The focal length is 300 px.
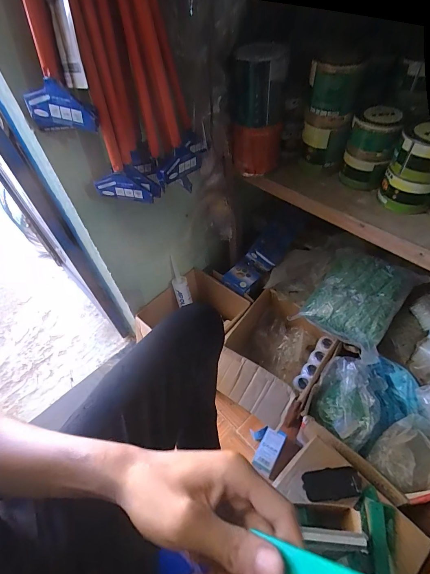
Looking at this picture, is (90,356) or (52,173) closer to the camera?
(52,173)

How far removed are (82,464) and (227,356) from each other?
0.60 m

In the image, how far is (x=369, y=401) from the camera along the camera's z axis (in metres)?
0.71

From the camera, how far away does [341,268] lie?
790 millimetres

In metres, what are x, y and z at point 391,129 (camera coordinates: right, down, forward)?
(0.335, -0.297, 0.565)

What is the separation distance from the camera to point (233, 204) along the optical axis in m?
0.95

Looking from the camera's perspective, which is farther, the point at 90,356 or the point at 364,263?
the point at 90,356

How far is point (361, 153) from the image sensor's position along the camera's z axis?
0.63 metres

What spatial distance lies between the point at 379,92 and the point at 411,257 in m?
0.33

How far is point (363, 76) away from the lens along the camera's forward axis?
0.55m

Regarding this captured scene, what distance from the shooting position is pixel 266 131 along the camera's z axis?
668 mm

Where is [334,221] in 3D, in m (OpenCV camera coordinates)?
(0.264, -0.144, 0.663)

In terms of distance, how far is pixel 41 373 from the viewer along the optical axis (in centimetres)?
115.7

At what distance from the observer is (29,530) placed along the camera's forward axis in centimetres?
29.9

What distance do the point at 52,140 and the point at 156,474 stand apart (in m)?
0.67

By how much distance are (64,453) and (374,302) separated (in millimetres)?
716

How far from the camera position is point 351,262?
793mm

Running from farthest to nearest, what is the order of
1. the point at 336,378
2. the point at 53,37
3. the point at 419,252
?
the point at 336,378, the point at 419,252, the point at 53,37

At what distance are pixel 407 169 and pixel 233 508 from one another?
2.049 feet

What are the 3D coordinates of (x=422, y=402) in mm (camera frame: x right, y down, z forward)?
(486, 271, 701)

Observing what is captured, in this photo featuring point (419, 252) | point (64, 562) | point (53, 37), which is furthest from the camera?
point (419, 252)

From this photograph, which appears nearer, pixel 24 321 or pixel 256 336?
pixel 256 336

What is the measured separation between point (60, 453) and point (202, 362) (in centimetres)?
37.8
